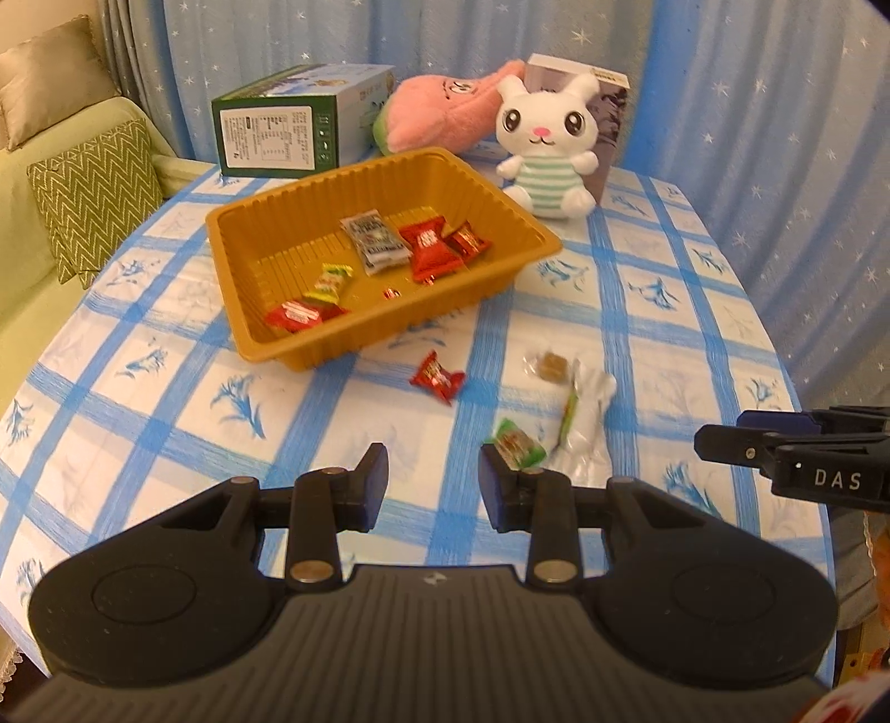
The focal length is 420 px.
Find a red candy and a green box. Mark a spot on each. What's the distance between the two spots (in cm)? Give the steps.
Red candy: at (443, 382), depth ≈ 30.5 cm
Green box: at (301, 121), depth ≈ 46.5 cm
Offset in the image plane ≈ 37.2 cm
Depth offset = 46.5 - 30.5 = 16.0 cm
Total distance = √(offset in the image plane² + depth offset²) = √(37.2² + 16.0²) = 40.5 cm
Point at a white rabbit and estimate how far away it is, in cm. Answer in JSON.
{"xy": [548, 131], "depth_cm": 41.2}
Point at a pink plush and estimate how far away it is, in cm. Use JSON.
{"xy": [443, 111], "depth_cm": 49.9}
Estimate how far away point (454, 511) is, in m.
0.256
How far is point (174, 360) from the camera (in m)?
0.318
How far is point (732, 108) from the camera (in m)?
0.486
